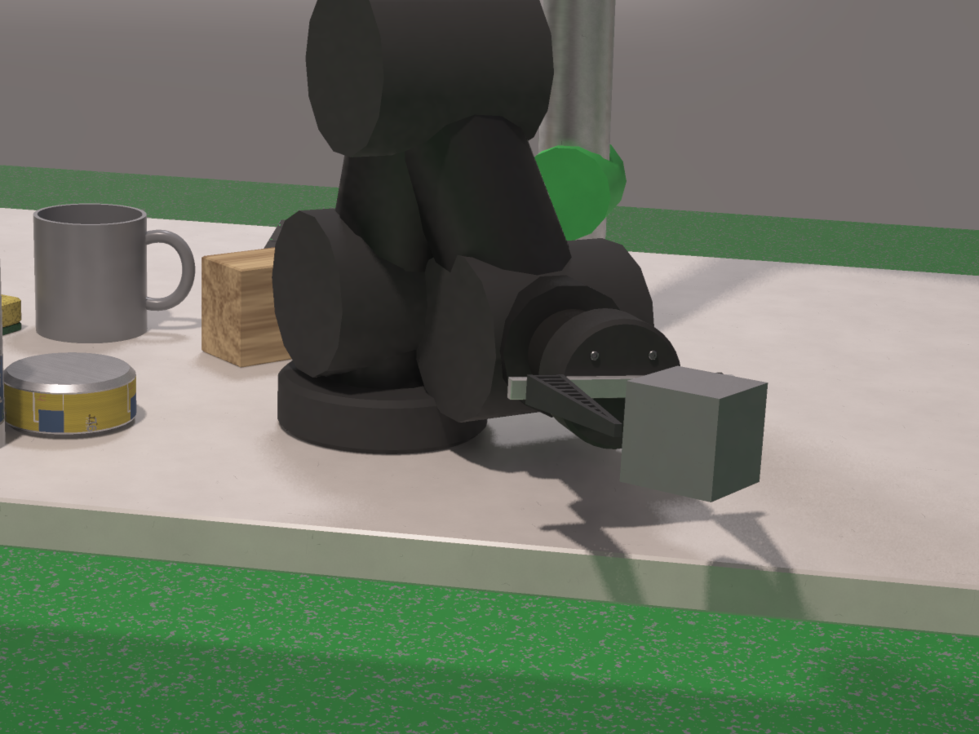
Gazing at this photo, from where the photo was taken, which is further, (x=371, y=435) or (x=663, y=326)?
(x=663, y=326)

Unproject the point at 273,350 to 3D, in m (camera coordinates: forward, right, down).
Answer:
(1.383, -0.157, -0.012)

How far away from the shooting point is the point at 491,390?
113.0 cm

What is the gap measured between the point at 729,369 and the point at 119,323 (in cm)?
45.6

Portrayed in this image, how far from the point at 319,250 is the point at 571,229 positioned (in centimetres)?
24.9

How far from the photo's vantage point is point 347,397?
1.19m

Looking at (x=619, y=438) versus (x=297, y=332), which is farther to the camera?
(x=297, y=332)

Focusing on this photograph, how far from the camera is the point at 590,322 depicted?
3.423 ft

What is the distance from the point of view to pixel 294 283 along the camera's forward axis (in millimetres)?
1216

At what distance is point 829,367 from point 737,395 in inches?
20.92

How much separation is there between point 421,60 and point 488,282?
0.446 feet

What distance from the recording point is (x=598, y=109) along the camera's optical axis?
135.9 cm

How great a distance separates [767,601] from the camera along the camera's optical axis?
3.399 feet

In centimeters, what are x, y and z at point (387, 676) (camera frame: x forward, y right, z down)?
(246.3, -13.2, 40.0)

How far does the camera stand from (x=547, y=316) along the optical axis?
1.12 meters

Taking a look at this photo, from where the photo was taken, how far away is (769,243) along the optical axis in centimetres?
527.9

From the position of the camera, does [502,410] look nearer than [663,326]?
Yes
